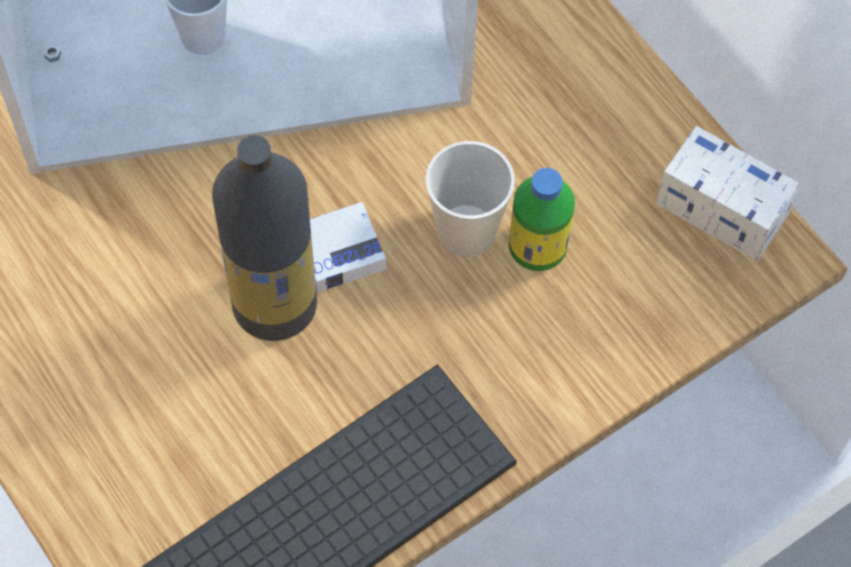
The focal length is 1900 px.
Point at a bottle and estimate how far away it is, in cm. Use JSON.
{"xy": [266, 241], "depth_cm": 173.6}
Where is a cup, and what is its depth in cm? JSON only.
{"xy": [469, 192], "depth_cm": 198.0}
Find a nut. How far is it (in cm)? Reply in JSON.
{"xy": [52, 50], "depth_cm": 206.5}
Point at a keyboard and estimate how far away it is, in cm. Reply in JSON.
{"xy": [357, 487], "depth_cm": 184.5}
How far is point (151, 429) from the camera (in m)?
1.887
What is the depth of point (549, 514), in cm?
275.8
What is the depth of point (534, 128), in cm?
204.7
